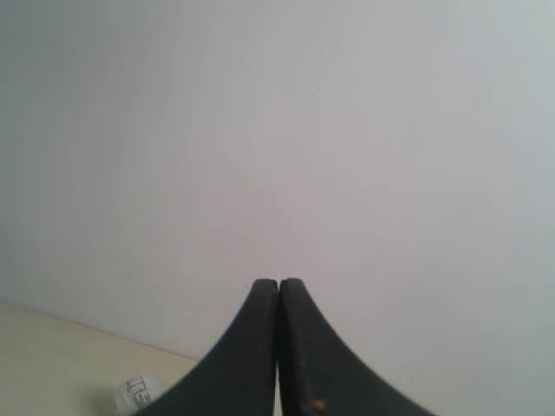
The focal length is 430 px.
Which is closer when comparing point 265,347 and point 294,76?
point 265,347

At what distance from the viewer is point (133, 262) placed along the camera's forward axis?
2.702 ft

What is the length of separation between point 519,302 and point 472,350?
105 mm

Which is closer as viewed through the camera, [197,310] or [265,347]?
[265,347]

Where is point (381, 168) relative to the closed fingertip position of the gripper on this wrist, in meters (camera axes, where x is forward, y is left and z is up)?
(0.548, -0.162, 0.069)

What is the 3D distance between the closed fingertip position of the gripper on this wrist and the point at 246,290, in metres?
0.66

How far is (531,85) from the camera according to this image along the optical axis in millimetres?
591

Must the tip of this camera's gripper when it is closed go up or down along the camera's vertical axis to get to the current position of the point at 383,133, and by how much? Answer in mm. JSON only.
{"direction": "up", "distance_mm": 123}

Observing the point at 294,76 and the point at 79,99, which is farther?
the point at 79,99

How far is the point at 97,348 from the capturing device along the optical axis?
31.80 inches

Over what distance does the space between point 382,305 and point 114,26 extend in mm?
659

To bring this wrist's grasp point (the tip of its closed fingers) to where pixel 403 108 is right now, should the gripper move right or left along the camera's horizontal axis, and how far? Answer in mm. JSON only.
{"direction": "right", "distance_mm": 189}

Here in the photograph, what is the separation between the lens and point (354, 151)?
0.68 meters

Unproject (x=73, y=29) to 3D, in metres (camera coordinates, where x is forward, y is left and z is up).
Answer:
(0.774, 0.364, 0.290)

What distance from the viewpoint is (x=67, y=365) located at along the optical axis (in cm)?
74.1

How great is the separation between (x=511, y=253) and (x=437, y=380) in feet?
0.78

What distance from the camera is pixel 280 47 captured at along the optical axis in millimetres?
674

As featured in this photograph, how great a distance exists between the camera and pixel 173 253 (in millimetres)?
796

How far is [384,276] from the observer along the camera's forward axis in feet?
2.28

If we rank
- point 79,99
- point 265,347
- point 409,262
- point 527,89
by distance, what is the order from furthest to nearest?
point 79,99 → point 409,262 → point 527,89 → point 265,347

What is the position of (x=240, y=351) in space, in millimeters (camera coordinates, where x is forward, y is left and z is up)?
(79, 7, -30)

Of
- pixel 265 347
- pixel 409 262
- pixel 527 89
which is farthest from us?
pixel 409 262

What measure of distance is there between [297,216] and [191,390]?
2.148ft

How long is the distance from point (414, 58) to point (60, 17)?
0.62 m

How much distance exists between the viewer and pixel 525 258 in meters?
0.63

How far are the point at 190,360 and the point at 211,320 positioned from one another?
0.310 feet

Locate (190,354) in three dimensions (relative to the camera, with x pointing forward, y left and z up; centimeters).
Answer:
(81.9, 16.3, -31.0)
